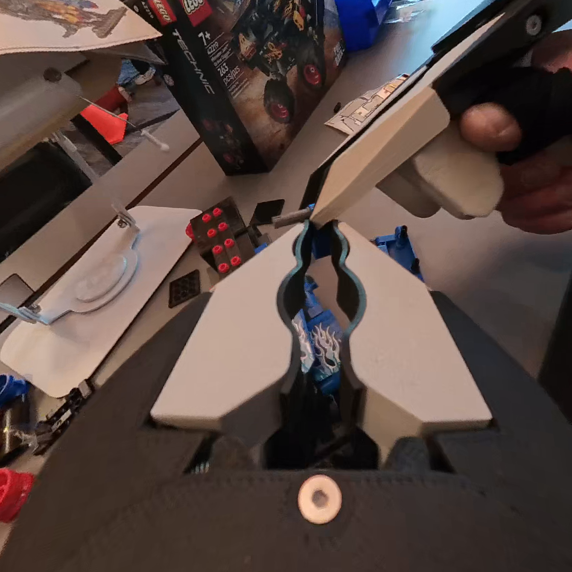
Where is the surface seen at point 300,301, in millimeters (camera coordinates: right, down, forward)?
(6, 4, 110)

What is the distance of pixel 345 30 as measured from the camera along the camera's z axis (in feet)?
1.57

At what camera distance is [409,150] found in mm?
118

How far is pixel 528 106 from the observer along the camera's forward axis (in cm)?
10.5

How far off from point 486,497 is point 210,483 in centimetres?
4.0

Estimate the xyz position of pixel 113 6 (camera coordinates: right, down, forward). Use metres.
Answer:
(-0.144, -0.243, 0.294)

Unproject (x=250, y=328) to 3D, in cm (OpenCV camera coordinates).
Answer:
(-0.7, 0.9, 8.5)

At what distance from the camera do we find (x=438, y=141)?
0.12 m

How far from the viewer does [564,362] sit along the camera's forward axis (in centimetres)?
15.9

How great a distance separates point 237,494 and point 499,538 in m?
0.04

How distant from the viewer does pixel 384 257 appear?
0.11 meters

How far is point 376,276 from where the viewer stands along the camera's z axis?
98 millimetres

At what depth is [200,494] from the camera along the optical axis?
0.177 ft

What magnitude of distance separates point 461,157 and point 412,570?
0.13 meters

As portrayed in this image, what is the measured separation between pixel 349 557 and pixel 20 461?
1.167ft

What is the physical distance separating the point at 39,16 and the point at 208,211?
0.20 meters

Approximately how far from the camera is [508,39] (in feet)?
0.32

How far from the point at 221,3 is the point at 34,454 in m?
0.41
